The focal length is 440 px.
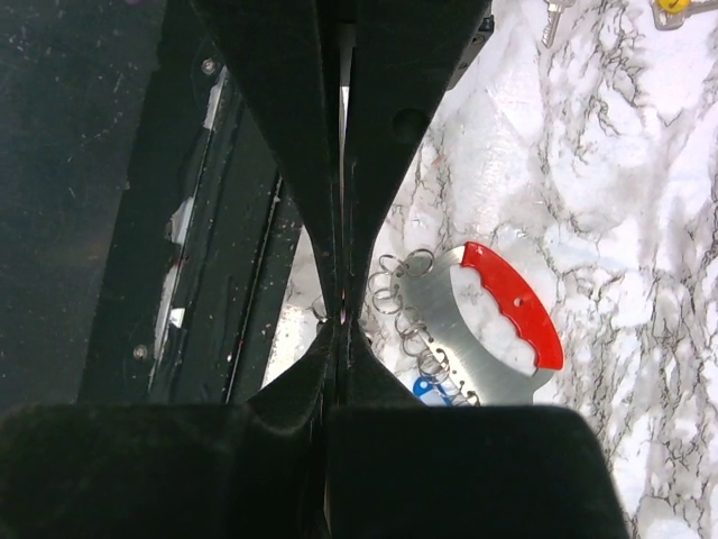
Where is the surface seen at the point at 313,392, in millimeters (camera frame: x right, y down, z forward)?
(-10, 24, 86)

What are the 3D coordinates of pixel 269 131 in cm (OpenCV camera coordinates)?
(-2.0, -3.0, 9.5)

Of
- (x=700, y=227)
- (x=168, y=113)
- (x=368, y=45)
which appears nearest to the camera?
(x=368, y=45)

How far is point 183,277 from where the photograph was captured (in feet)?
1.178

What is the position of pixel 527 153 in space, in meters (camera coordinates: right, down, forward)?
(0.127, -0.090, 0.335)

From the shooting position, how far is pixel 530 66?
0.335 meters

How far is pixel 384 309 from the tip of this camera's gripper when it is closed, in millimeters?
196

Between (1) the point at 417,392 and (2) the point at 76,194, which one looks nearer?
(1) the point at 417,392

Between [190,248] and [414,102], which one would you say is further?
[190,248]

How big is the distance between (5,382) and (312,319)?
10.71 inches

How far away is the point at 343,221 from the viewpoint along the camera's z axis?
0.393ft

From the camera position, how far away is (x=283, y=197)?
14.02 inches

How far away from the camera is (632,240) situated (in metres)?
0.328

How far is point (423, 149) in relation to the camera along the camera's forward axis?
1.123 feet

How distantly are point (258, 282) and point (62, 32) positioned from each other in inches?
10.64

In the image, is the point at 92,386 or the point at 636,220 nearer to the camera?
the point at 636,220

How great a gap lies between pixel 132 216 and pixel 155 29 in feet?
0.508

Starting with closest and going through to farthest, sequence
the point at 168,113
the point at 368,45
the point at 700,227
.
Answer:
the point at 368,45 → the point at 700,227 → the point at 168,113

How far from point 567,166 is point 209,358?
0.320 metres

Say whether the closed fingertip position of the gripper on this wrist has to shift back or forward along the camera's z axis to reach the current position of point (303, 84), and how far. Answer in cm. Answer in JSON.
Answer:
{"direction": "back", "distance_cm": 6.6}

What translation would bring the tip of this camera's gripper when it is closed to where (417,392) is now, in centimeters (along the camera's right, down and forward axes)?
(4.9, 7.4, 19.2)

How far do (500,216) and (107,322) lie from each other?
0.330m

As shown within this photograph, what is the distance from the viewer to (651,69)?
0.327m

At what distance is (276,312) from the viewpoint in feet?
1.162

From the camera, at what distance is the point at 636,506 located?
32.6 cm

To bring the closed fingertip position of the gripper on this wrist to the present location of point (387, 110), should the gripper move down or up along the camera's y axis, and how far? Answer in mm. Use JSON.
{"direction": "up", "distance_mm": 52}

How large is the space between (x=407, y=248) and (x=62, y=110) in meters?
0.313
